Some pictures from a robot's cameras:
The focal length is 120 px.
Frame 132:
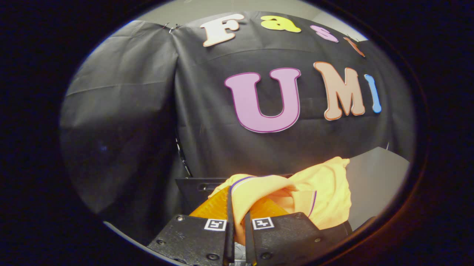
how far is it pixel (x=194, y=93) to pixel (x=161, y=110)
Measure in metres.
0.170
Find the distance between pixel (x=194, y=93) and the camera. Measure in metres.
0.469
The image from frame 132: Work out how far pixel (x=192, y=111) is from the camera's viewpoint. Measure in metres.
0.477
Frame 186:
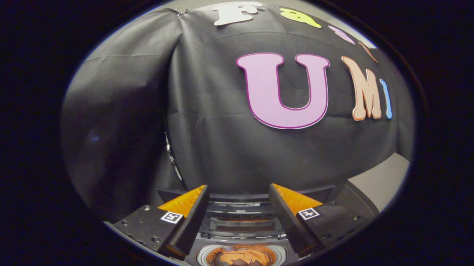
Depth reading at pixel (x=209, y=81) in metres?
0.349
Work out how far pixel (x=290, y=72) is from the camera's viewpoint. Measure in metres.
0.304
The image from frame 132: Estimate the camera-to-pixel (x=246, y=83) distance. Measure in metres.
0.445
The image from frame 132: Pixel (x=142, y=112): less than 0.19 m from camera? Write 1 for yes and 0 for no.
0
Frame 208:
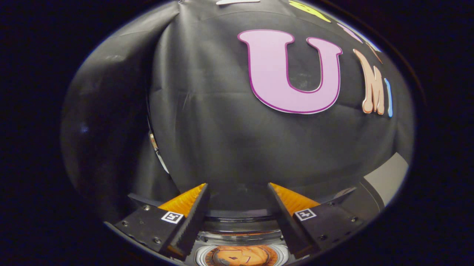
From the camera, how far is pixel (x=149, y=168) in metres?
0.254
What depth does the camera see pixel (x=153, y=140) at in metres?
0.269
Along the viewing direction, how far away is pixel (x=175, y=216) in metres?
0.063
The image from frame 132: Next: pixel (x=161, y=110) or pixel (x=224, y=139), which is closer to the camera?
pixel (x=161, y=110)
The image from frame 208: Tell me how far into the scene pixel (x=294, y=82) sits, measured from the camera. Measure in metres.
0.263
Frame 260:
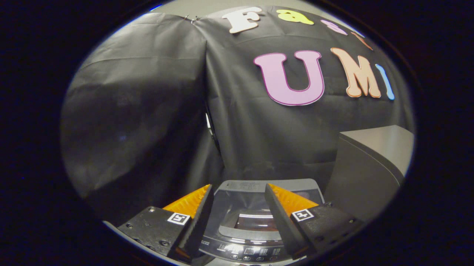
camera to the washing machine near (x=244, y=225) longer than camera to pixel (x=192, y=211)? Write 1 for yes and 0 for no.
1
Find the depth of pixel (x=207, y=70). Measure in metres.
0.363
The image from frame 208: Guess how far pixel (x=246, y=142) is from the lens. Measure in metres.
0.341
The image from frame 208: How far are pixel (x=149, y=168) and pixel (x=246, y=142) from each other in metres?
0.291
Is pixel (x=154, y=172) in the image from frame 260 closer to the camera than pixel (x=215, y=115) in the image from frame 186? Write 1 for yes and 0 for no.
1
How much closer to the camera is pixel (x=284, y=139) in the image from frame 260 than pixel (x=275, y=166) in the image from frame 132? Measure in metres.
0.148
